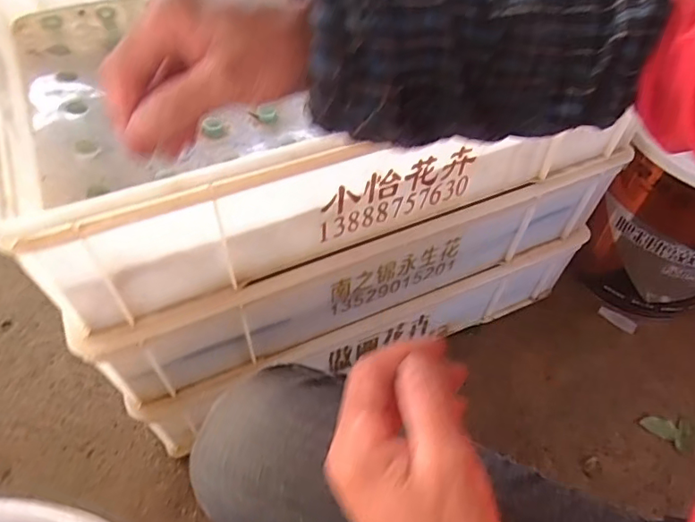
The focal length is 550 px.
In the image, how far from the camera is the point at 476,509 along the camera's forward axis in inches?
8.65

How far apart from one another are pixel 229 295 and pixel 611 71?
358 millimetres

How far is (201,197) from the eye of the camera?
1.277ft

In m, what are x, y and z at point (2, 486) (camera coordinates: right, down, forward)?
(-0.423, 0.276, 0.708)

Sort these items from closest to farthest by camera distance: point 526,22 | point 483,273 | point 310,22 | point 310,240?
point 310,22
point 526,22
point 310,240
point 483,273

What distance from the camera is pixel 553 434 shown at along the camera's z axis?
75.8 cm

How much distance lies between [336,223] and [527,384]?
0.452 metres

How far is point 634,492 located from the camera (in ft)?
2.327

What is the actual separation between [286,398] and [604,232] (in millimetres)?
673

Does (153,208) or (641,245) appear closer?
(153,208)

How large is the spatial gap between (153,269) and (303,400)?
175 mm

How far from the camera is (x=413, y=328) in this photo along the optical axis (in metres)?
0.759

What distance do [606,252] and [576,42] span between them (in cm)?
65.2

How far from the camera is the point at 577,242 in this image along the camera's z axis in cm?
78.0

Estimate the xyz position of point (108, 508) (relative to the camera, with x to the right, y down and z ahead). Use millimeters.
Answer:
(-290, 300, 696)

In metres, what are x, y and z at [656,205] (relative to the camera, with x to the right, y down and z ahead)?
(0.419, -0.075, 0.717)

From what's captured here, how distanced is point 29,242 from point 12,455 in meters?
0.503

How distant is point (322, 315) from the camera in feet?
2.040

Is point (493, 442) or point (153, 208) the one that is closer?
point (153, 208)

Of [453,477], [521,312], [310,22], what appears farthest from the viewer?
[521,312]

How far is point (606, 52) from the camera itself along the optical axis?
11.79 inches

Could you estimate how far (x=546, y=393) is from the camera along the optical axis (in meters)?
0.792

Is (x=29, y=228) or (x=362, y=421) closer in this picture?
(x=362, y=421)
